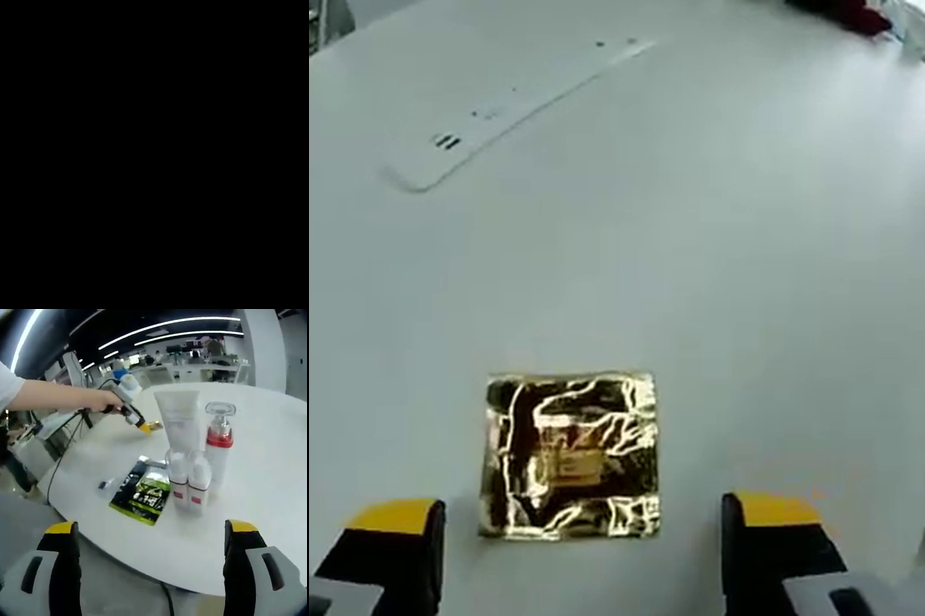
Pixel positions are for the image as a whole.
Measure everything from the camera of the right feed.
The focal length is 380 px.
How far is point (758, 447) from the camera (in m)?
0.127
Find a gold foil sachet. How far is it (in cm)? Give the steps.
Position in the image: (572, 454)
Endpoints: (483, 458), (657, 454)
Size in pixels = √((657 − 483)² + (458 − 454)²) = 174 px
True size ≈ 6.4 cm
Depth = focal length × true size / size in pixels = 380 × 6.4 / 174 = 14.0 cm
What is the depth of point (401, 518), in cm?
8.6
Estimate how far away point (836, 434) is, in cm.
12.4
